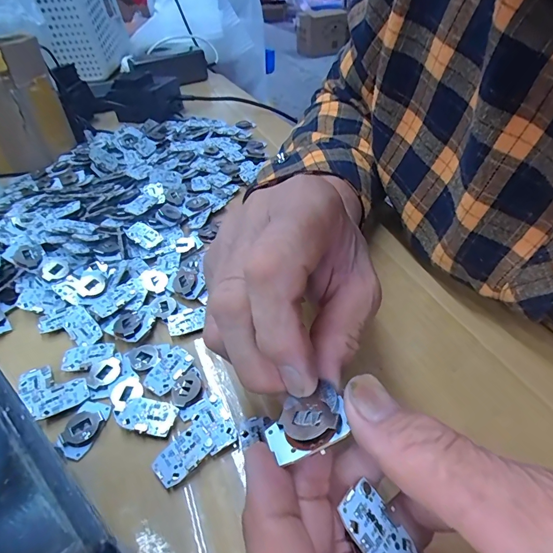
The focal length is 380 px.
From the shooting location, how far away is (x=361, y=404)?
0.12 meters

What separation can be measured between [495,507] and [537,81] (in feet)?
0.56

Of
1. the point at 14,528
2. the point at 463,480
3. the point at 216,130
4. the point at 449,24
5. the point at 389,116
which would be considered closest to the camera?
the point at 14,528

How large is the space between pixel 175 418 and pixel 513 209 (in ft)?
0.70

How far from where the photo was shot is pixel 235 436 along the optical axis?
191 mm

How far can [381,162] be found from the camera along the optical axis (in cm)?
27.9

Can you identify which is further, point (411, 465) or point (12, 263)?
point (12, 263)

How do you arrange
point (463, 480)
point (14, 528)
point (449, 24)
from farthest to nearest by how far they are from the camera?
point (449, 24) → point (463, 480) → point (14, 528)

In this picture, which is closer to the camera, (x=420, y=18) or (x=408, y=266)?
(x=420, y=18)

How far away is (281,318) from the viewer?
0.12m

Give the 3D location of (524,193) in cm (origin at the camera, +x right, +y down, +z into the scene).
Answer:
(13.0, -4.4, 19.6)

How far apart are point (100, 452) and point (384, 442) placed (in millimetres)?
155

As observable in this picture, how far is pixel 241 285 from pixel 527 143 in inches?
6.34

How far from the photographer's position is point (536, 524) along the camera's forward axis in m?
0.08

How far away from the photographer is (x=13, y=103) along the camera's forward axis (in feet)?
1.24

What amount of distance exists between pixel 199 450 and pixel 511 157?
0.22 m

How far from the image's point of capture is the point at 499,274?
220 millimetres

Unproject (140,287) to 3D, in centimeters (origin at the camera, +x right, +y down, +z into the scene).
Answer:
(-9.9, 0.8, 27.2)

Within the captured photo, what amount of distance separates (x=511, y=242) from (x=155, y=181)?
0.29 m

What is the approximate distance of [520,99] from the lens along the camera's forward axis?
17.5 centimetres

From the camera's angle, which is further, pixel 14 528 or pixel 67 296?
pixel 67 296

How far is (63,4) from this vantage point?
625 mm

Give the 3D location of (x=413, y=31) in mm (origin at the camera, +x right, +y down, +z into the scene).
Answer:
(81, -146, 223)
